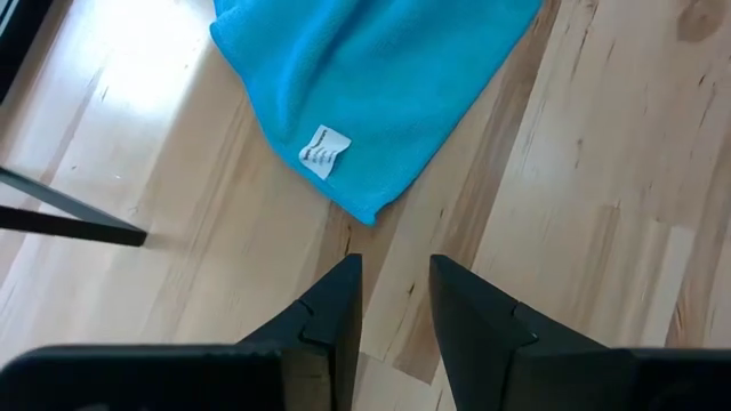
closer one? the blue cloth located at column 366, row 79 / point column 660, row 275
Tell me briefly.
point column 660, row 275

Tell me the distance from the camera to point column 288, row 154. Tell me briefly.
224 millimeters.

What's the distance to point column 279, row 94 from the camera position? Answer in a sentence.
That's 227 millimeters.

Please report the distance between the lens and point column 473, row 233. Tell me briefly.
Close to 194 millimeters.

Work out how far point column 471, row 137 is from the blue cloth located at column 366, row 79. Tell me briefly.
Estimated: 73 millimeters.

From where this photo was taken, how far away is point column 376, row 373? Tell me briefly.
Looks like 193 millimeters.

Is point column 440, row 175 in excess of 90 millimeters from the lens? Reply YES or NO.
YES

